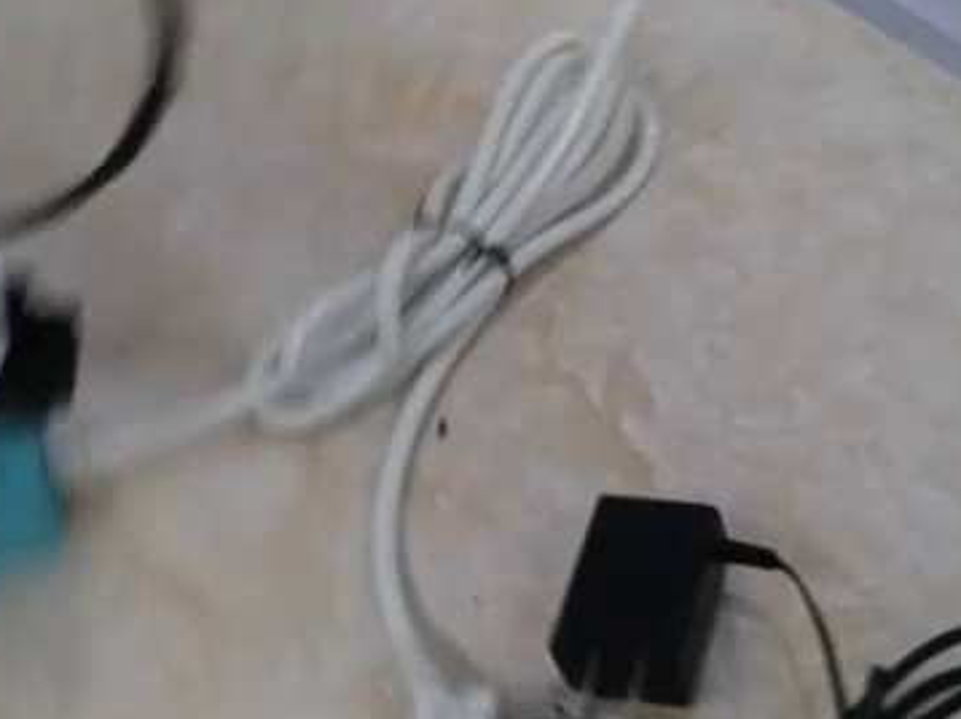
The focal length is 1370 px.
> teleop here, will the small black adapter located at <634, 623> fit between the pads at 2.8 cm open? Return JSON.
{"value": false}
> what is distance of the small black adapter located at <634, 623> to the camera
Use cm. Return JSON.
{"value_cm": 34.4}
